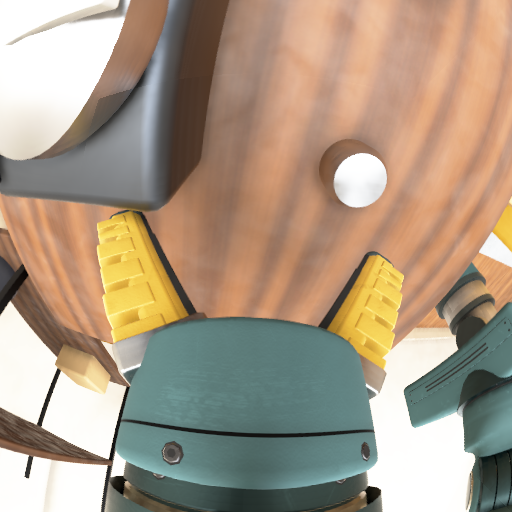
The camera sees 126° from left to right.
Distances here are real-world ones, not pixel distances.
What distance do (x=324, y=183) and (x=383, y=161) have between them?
0.041 meters

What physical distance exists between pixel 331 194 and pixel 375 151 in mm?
40

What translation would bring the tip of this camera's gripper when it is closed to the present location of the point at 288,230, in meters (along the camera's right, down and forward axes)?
(0.026, -0.018, 0.062)

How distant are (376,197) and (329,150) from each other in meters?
0.043

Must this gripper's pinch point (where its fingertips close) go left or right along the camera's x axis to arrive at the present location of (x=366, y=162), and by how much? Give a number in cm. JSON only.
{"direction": "right", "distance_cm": 6.6}

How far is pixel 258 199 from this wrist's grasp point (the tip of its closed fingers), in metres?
0.060

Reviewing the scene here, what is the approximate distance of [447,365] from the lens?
0.281 metres

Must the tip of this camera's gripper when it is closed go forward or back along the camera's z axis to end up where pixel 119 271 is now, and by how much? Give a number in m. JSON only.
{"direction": "back", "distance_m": 0.050}

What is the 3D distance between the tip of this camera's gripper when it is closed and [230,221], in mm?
66

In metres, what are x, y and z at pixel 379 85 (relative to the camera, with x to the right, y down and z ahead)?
(0.079, -0.109, 0.106)

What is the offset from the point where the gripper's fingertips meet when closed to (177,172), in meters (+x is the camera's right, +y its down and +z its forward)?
(-0.034, -0.035, -0.025)

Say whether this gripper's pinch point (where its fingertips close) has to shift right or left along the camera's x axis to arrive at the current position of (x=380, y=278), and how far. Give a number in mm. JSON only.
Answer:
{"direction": "right", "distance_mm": 57}

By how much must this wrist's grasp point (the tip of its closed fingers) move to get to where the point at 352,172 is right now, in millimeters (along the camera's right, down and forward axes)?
(58, -48, 6)

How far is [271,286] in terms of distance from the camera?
221mm

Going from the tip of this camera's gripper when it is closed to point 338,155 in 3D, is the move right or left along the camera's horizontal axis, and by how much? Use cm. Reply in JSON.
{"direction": "right", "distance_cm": 4.9}

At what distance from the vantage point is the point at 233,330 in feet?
0.143

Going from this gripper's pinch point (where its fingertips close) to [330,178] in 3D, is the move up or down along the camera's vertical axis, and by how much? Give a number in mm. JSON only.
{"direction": "up", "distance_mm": 45}

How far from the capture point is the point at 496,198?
14.2 cm

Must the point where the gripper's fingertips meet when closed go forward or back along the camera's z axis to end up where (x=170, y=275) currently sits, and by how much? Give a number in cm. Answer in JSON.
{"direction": "back", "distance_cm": 4.2}

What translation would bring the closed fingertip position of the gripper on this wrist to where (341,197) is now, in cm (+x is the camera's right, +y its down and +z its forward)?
(5.4, -3.5, 1.7)
